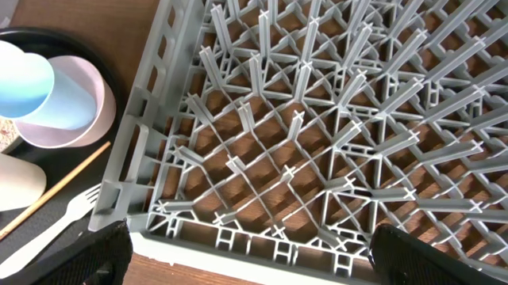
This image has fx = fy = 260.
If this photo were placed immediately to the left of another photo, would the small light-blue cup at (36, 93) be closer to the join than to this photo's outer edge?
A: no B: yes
A

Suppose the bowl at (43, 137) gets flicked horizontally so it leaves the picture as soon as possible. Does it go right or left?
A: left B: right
A

